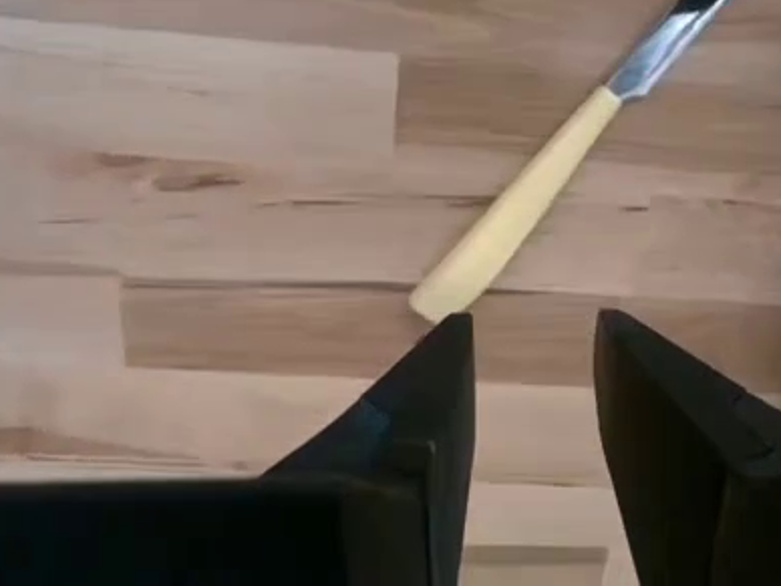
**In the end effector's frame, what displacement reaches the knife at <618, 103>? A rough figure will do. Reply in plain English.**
The knife at <618, 103> is 5 cm right, 1 cm up and 15 cm forward.

